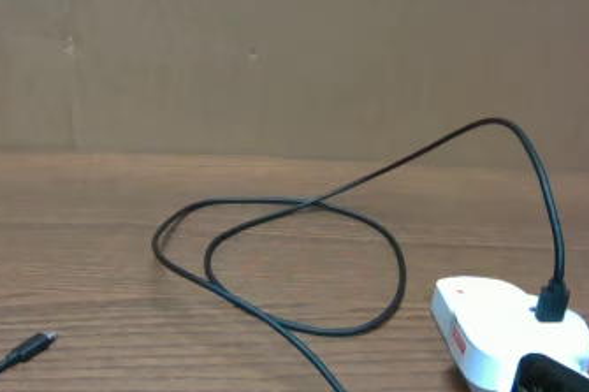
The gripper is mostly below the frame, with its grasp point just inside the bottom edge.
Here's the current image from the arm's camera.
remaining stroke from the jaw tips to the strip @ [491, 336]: 16.8cm.
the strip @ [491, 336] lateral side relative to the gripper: Right.
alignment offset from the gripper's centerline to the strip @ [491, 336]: 13.5cm right / 13.5cm down.
